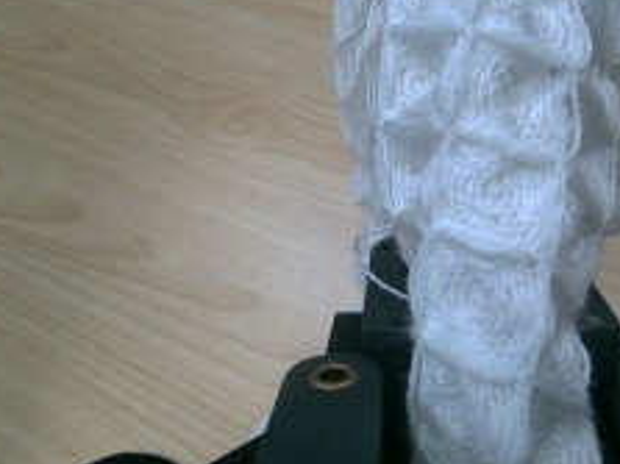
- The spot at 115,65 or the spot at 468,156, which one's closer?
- the spot at 468,156
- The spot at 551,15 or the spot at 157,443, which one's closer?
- the spot at 551,15
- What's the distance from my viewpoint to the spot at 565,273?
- 6.6 centimeters
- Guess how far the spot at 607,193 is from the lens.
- 6.7 centimeters
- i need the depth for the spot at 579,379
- 6.7 centimeters
